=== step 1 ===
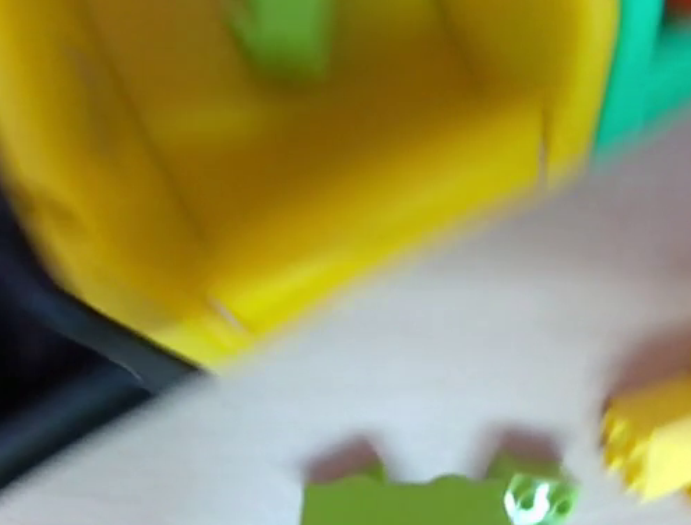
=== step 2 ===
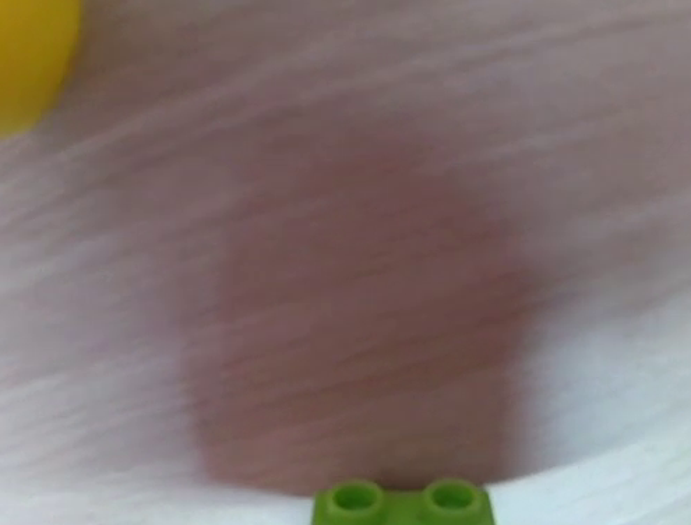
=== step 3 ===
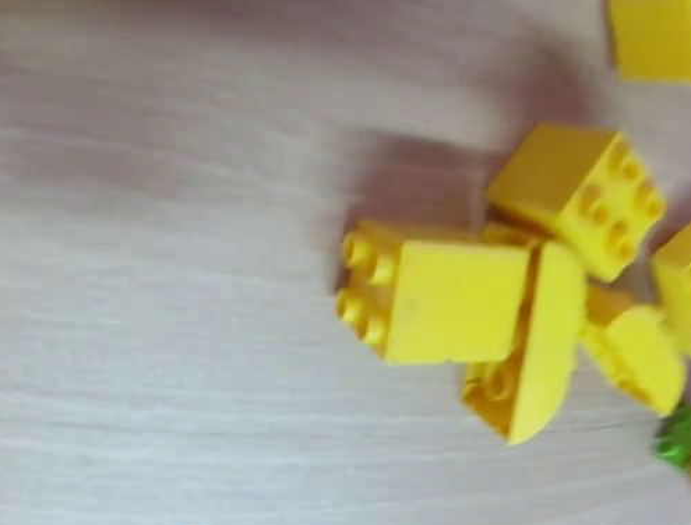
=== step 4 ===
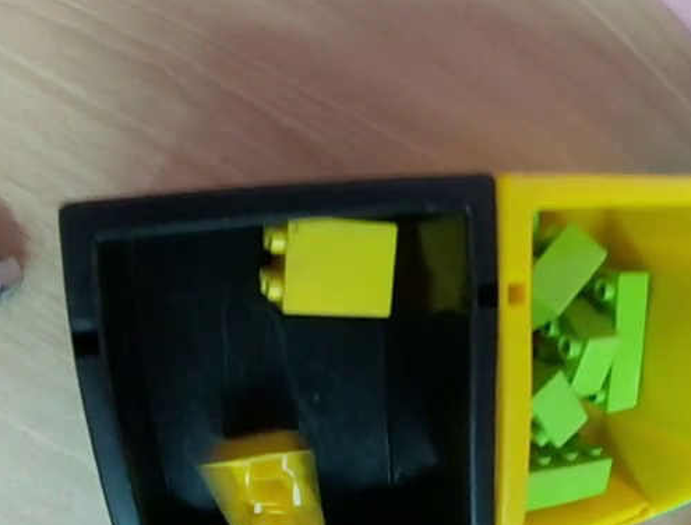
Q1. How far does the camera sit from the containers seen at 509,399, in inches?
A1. 7 inches

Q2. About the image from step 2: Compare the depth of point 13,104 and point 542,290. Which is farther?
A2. point 542,290

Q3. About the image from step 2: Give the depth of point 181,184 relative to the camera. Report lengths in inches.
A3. 3 inches

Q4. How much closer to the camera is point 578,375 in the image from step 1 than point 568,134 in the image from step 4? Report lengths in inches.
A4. 2 inches

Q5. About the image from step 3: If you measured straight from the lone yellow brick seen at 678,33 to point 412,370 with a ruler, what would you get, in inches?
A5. 5 inches

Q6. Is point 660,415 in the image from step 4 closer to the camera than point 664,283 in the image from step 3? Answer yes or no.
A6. no

